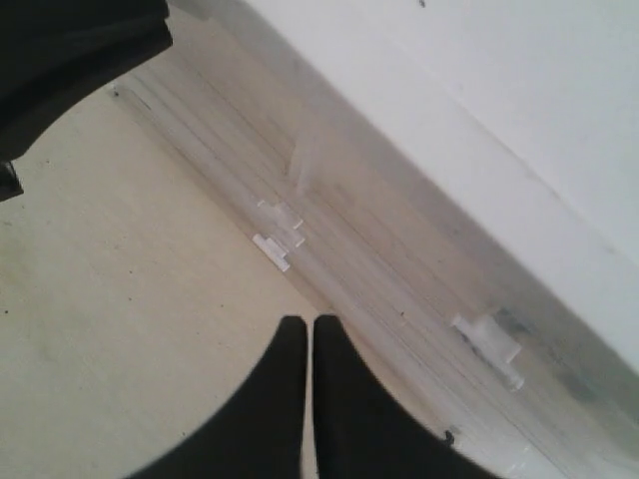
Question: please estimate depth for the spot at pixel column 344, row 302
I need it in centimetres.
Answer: Around 33.1 cm

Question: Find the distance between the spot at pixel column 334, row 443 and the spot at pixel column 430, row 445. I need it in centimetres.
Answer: Around 1.3 cm

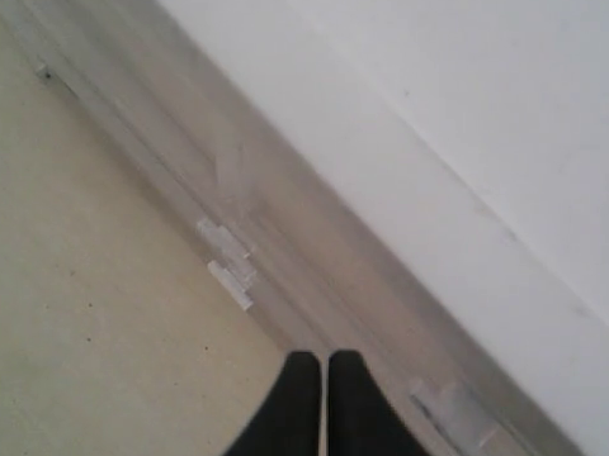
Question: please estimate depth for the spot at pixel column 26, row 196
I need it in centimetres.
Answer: Around 34.8 cm

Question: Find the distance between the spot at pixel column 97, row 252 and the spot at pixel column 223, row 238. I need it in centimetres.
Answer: Around 6.7 cm

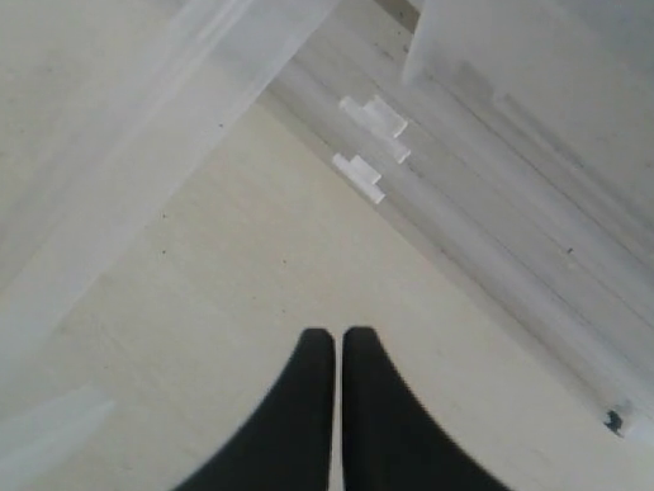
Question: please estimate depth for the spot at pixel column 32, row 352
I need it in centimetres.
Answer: Around 30.6 cm

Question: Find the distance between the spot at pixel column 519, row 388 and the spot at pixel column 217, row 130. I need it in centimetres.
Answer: Around 19.5 cm

